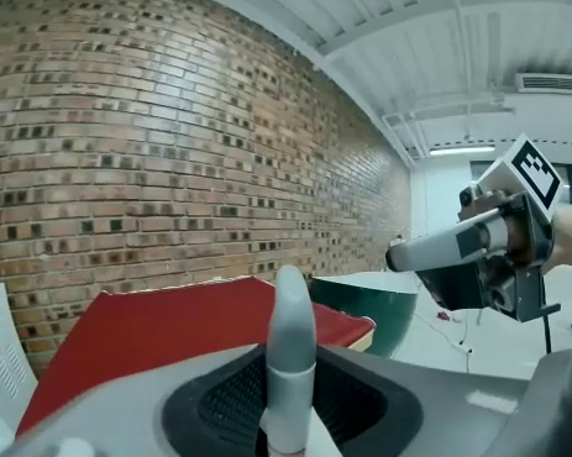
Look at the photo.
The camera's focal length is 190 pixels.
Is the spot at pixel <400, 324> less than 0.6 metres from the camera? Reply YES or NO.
NO
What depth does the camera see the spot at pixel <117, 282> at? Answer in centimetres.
53.9 centimetres
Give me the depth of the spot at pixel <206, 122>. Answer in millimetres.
802 millimetres
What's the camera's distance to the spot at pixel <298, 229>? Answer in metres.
1.221 metres
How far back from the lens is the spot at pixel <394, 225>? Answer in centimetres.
286.7 centimetres
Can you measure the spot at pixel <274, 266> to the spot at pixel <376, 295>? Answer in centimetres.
57.8 centimetres
